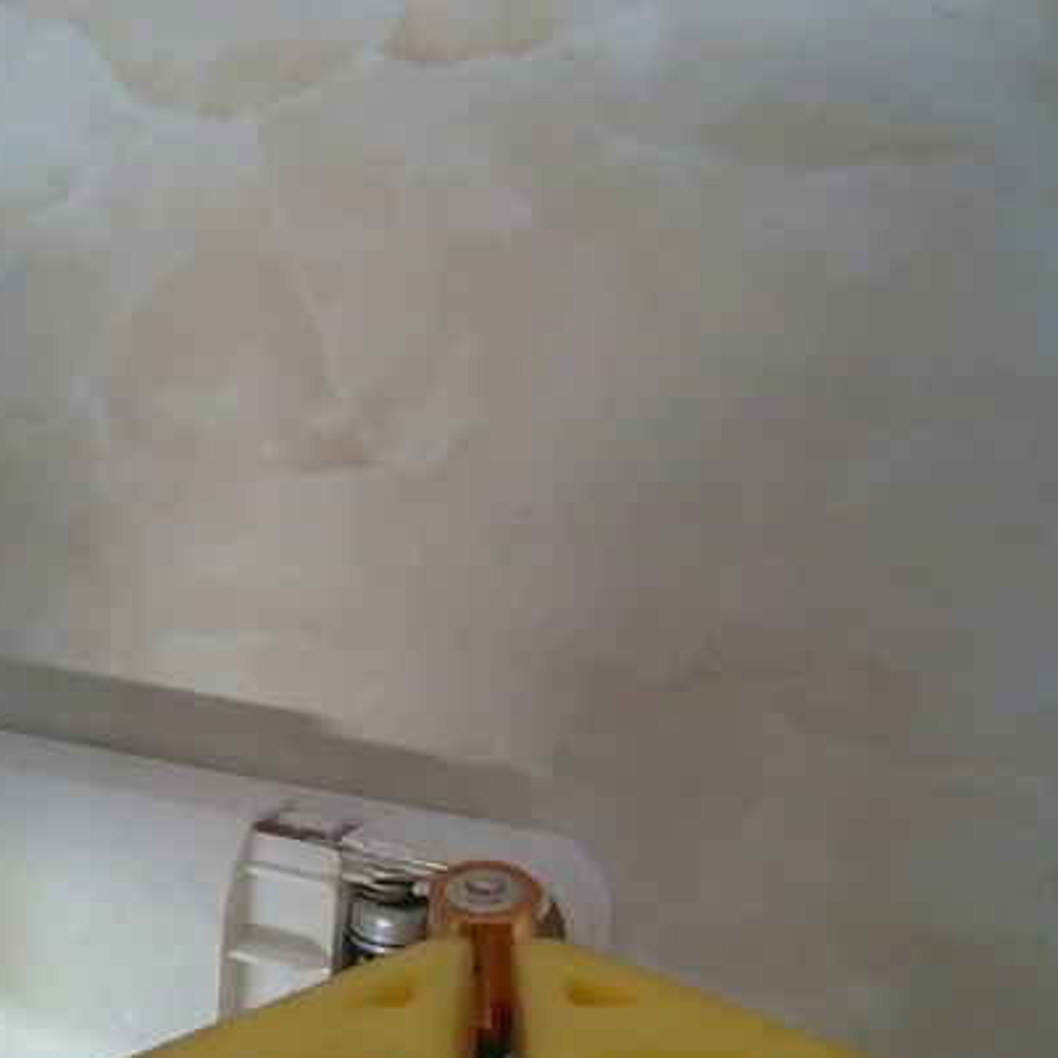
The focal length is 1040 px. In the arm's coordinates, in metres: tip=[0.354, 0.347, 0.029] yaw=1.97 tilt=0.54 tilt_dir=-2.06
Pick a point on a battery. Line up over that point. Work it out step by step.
Battery: pixel (485, 901)
Spot straight below the gripper: (541, 939)
Offset right in the picture ~ -0.002 m
Offset up in the picture ~ 0.007 m
Picture right, in the arm's axes = (cos(yaw), sin(yaw)) = (cos(1.97), sin(1.97)) = (-0.389, 0.921)
Picture up, in the arm's axes = (-sin(yaw), cos(yaw)) = (-0.921, -0.389)
Move = offset right * picture right + offset up * picture up = -0.002 * (-0.389, 0.921) + 0.007 * (-0.921, -0.389) = (-0.006, -0.005) m
New position = tip + move = (0.354, 0.347) + (-0.006, -0.005) = (0.348, 0.342) m
Distance to move = sqrt((-0.006)**2 + (-0.005)**2) = 0.008 m
Lined up to begin with (within 0.02 m)? 0.008 < 0.02, so yes
